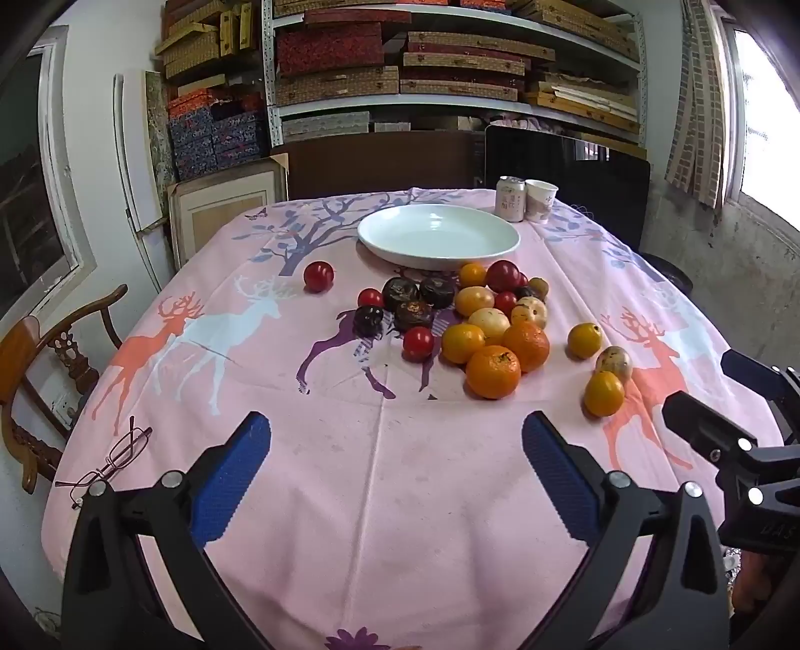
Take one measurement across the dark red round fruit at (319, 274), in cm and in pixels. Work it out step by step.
True span ≈ 3.9 cm
Edge pixels: (319, 261), (319, 292)
Span in pixels = 292 − 261 = 31 px
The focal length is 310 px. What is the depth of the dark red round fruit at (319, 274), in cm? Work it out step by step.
Depth = focal length × true span ÷ span in pixels = 310 × 3.9 ÷ 31 = 39.0 cm
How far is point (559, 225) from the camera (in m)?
0.564
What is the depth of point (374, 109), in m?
1.150
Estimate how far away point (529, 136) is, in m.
1.039
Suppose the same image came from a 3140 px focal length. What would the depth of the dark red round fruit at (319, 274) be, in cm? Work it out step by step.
Depth = focal length × true span ÷ span in pixels = 3140 × 3.9 ÷ 31 = 395.0 cm
